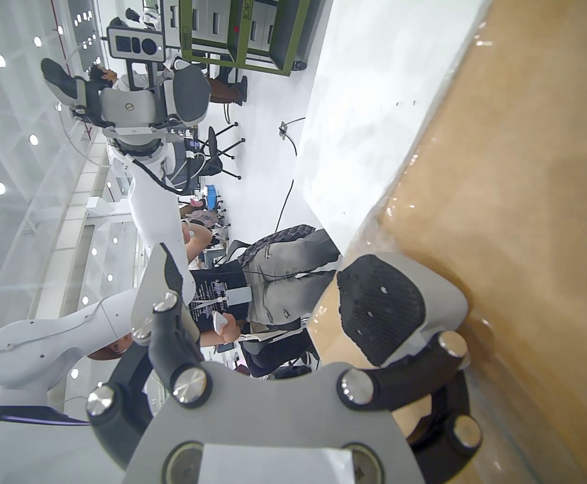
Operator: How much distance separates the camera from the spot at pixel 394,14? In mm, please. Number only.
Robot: 231
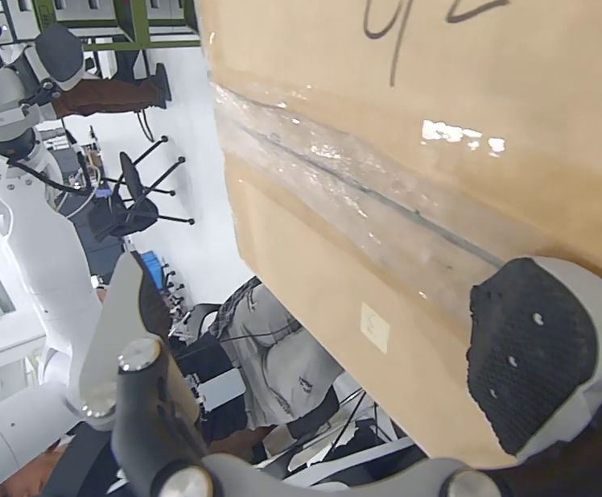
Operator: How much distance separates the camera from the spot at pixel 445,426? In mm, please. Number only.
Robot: 150
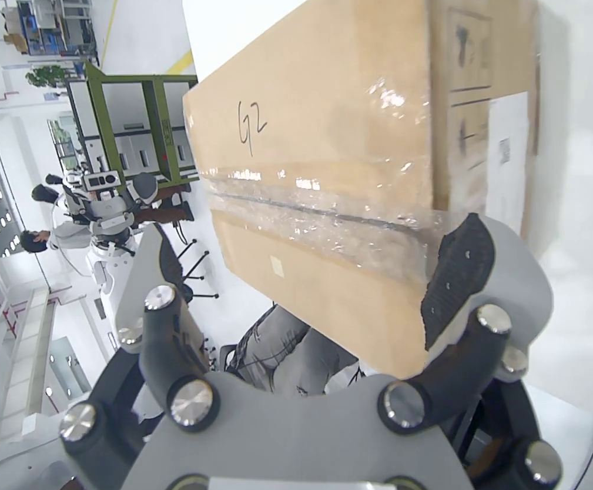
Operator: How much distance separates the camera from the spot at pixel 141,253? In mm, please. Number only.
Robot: 107
